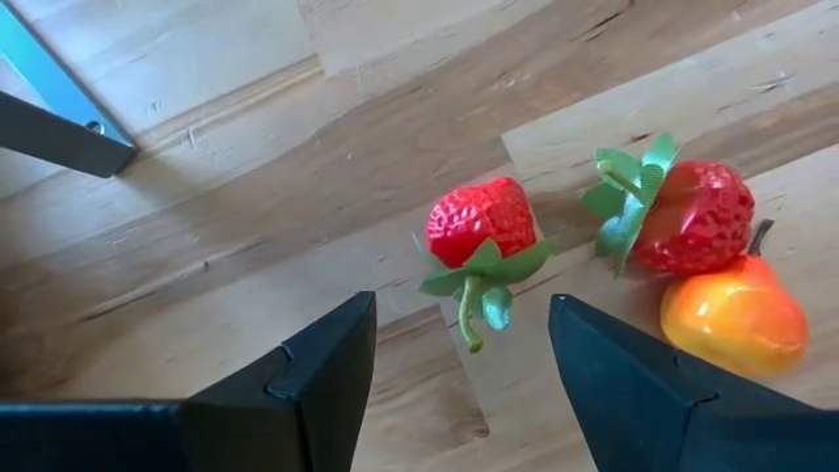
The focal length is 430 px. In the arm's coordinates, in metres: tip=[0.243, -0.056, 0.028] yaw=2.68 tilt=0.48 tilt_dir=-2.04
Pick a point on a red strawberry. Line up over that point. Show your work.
Red strawberry: pixel (481, 224)
Where the gripper would land: (460, 312)
Gap right in the picture ~ 0.007 m
Gap up in the picture ~ 0.022 m
Picture right, in the arm's axes = (cos(yaw), sin(yaw)) = (cos(2.68), sin(2.68)) = (-0.895, 0.445)
Picture up, in the arm's axes = (-sin(yaw), cos(yaw)) = (-0.445, -0.895)
Move = gap right * picture right + gap up * picture up = 0.007 * (-0.895, 0.445) + 0.022 * (-0.445, -0.895) = (-0.016, -0.017) m
Target = tip + move = (0.243, -0.056) + (-0.016, -0.017) = (0.227, -0.073) m
Length of the move = sqrt((-0.016)**2 + (-0.017)**2) = 0.023 m
Lined up to begin with (within 0.02 m)? 0.023 >= 0.02, so no
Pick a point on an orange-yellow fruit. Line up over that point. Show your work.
Orange-yellow fruit: pixel (732, 316)
Where the gripper would land: (460, 312)
Gap right in the picture ~ 0.066 m
Gap up in the picture ~ -0.002 m
Picture right, in the arm's axes = (cos(yaw), sin(yaw)) = (cos(2.68), sin(2.68)) = (-0.895, 0.445)
Picture up, in the arm's axes = (-sin(yaw), cos(yaw)) = (-0.445, -0.895)
Move = gap right * picture right + gap up * picture up = 0.066 * (-0.895, 0.445) + (-0.002) * (-0.445, -0.895) = (-0.058, 0.031) m
Target = tip + move = (0.243, -0.056) + (-0.058, 0.031) = (0.185, -0.025) m
Length of the move = sqrt((-0.058)**2 + 0.031**2) = 0.066 m
Lined up to begin with (within 0.02 m)? 0.066 >= 0.02, so no
